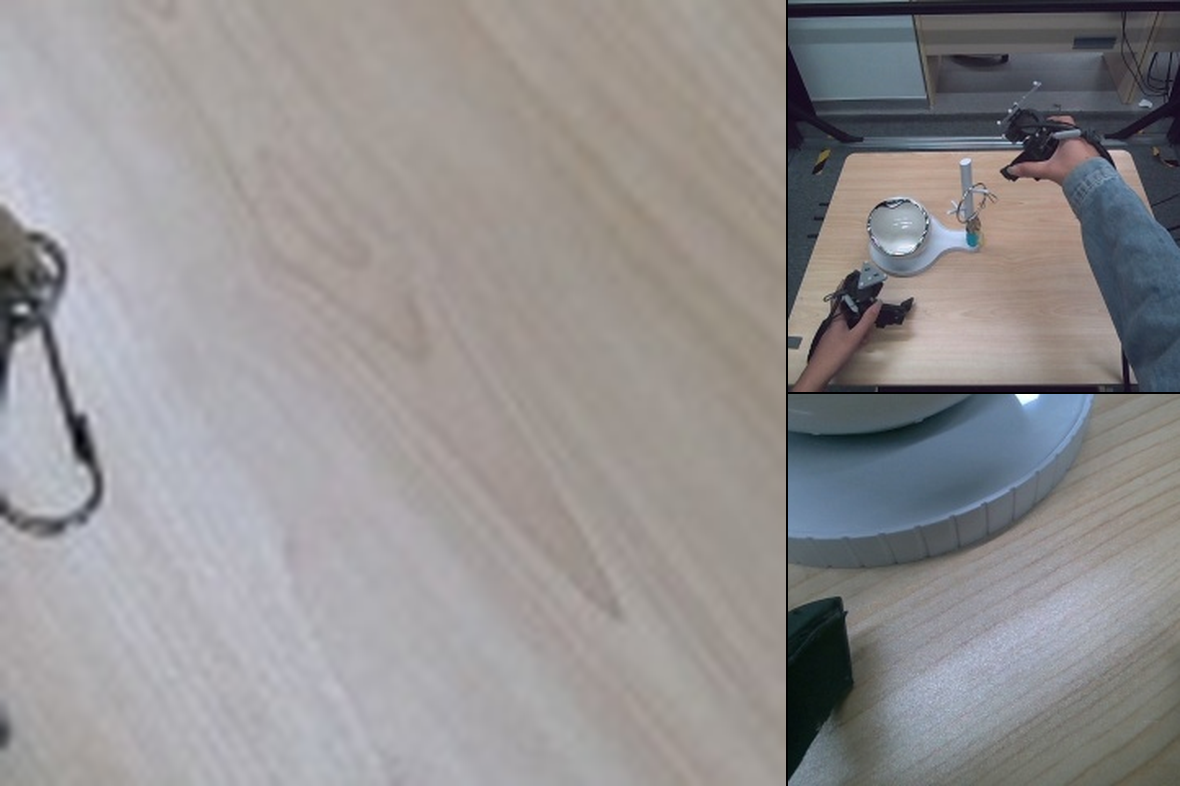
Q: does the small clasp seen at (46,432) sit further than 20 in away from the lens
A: no
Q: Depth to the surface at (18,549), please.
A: around 12.8 in
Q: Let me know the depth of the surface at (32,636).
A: around 12.6 in
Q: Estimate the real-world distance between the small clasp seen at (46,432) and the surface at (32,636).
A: around 1.7 in
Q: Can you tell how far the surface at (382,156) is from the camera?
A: around 14.3 in
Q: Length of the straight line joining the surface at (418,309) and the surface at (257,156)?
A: around 2.0 in
